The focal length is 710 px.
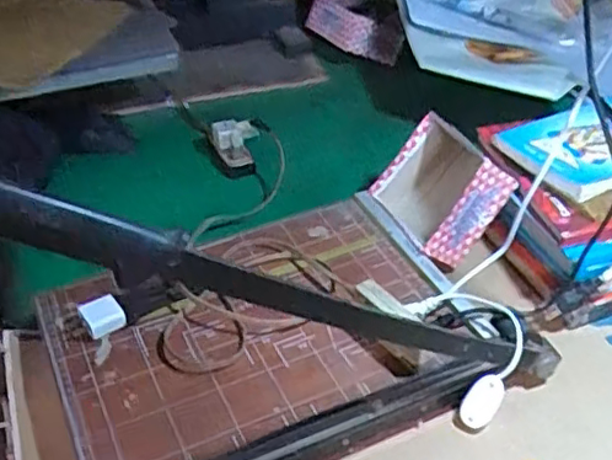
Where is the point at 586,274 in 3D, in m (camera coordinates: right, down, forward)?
(0.281, 0.045, 0.695)

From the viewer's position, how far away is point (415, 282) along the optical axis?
2.475ft

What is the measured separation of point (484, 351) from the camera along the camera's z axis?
63.2 centimetres

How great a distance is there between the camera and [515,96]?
39.71 inches

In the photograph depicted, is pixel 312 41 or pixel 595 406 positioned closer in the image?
pixel 595 406

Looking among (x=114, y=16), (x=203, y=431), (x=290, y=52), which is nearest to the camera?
(x=203, y=431)

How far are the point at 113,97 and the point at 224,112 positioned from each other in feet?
0.581

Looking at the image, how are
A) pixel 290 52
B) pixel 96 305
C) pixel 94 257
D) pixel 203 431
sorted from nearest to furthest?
pixel 94 257, pixel 203 431, pixel 96 305, pixel 290 52

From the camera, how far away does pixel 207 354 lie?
2.230ft

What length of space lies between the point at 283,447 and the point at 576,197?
393 mm

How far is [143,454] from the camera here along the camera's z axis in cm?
59.4

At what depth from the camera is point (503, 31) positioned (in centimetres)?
124.3

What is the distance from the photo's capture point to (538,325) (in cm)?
71.9

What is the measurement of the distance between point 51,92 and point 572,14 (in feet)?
2.840

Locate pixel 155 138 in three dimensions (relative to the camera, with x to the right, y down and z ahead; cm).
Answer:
(-22.2, -13.4, 106.4)

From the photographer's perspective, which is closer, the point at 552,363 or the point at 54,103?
the point at 552,363

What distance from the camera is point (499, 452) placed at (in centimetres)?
62.7

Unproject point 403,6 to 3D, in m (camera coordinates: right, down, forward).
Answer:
(0.157, -0.357, 1.152)

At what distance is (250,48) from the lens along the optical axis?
1.273 m

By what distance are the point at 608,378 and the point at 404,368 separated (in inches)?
8.10

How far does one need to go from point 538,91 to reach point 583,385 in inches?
17.65

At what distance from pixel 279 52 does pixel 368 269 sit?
22.78 inches

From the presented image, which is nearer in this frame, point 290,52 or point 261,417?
point 261,417
